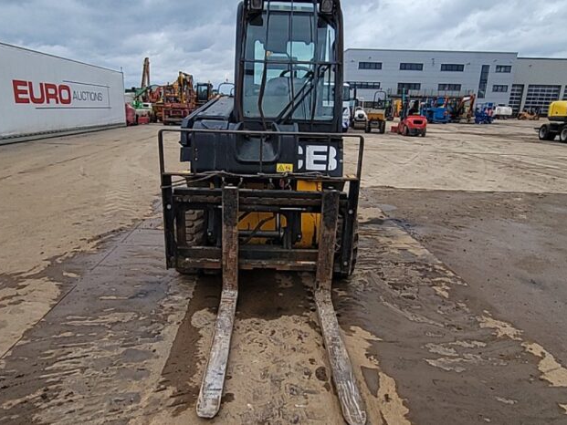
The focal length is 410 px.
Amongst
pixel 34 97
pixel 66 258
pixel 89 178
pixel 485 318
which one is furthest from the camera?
pixel 34 97

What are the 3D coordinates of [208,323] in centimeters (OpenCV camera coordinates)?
(-63, 94, 342)

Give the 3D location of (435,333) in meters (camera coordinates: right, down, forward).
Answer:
(1.28, 1.02, 3.52)

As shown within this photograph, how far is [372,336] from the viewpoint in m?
3.41

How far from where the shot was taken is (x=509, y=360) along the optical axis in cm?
318

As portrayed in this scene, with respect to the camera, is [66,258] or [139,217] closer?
[66,258]

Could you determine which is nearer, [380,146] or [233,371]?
[233,371]

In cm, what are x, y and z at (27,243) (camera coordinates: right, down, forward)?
(-327, 40, 506)

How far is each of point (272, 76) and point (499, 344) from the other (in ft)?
10.8

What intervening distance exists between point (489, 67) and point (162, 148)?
71438mm

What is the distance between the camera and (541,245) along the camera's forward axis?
6.05 metres

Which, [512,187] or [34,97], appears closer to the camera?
[512,187]

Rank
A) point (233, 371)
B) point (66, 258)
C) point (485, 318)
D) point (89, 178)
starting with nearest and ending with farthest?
1. point (233, 371)
2. point (485, 318)
3. point (66, 258)
4. point (89, 178)

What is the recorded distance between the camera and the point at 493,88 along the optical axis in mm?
64286

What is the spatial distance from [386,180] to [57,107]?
1547cm

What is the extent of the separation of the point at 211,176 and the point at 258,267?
3.04ft

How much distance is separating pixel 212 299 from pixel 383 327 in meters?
1.57

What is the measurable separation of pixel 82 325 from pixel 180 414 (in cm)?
143

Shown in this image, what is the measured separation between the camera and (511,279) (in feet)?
15.7

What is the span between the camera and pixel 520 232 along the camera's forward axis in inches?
264

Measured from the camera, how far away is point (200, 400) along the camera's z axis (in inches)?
95.1

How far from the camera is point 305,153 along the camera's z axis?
3.90 meters

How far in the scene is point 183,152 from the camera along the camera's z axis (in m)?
4.07
